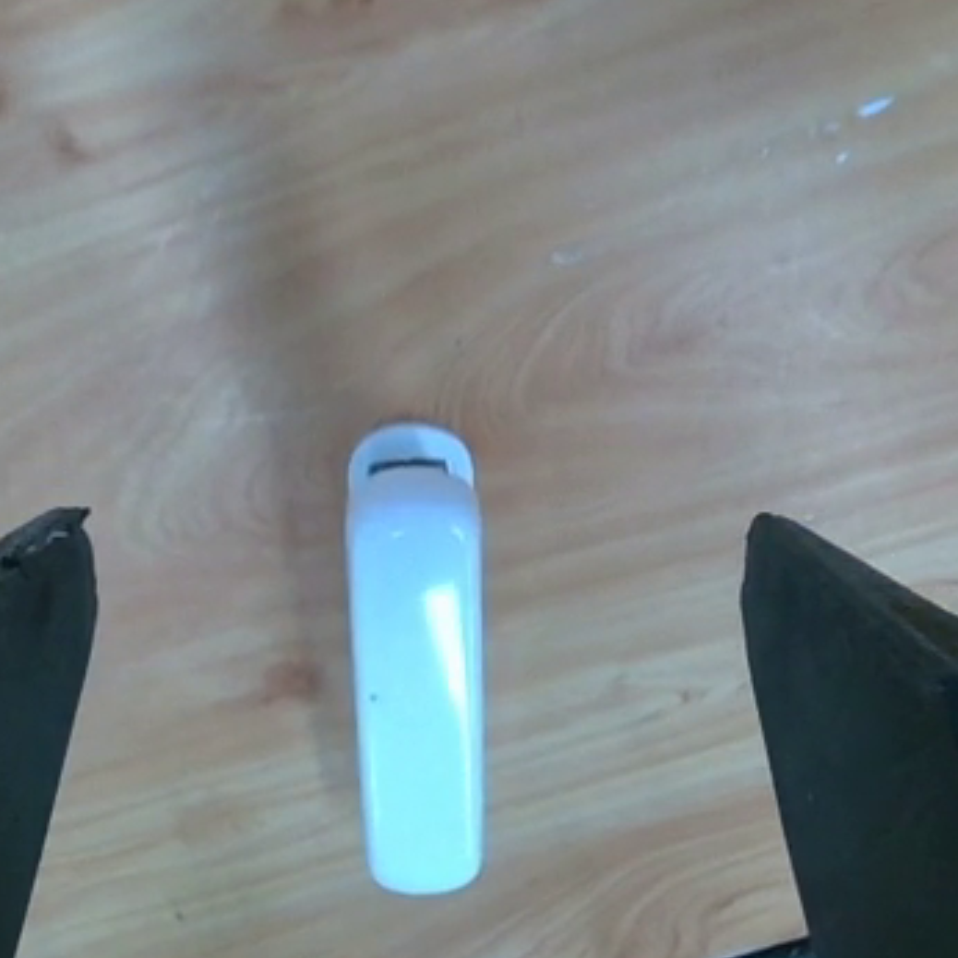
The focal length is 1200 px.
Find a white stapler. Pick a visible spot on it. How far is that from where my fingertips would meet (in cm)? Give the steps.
Where the fingertips would meet: pixel (414, 531), depth: about 14.9 cm
White stapler: pixel (419, 674), depth: about 25.3 cm
Forward = object depth - fingertip depth = 25.3 - 14.9 = 10.4 cm
Right of the fingertips: about 0.0 cm
Down from the fingertips: about 4.2 cm
Straight-line distance = sqrt(forward^2 + right^2 + down^2) = sqrt(10.4^2 + 0.0^2 + 4.2^2) = 11.2 cm
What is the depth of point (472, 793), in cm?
26.6
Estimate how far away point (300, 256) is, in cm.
28.1
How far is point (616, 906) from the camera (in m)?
0.32
